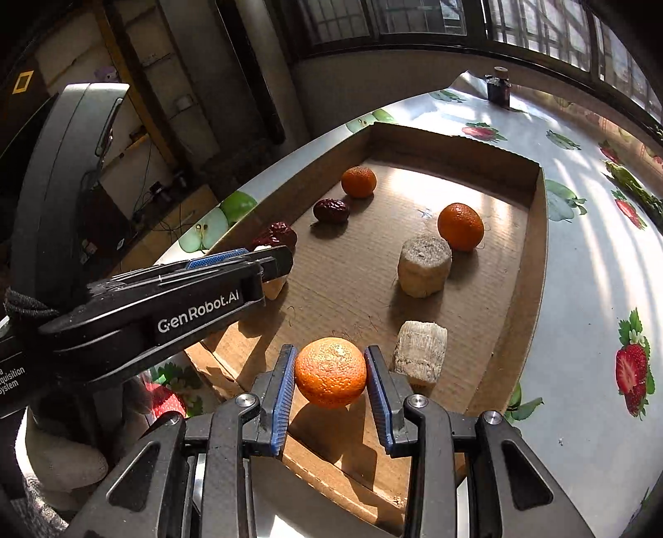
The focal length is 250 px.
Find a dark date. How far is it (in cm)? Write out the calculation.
Pixel: (335, 212)
Endpoints: (313, 211), (349, 211)
Apparent span = 349 − 313 = 36 px
Real span ≈ 3.0 cm
Distance from the camera = focal length × real span / apparent span = 250 × 3.0 / 36 = 20.8 cm
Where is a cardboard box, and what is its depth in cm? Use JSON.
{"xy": [342, 290], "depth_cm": 16.9}
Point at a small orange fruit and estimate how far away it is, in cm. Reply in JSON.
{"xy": [330, 368], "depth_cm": 10.2}
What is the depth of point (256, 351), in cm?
15.8
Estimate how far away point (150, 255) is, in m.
1.274
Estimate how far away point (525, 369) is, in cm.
11.0
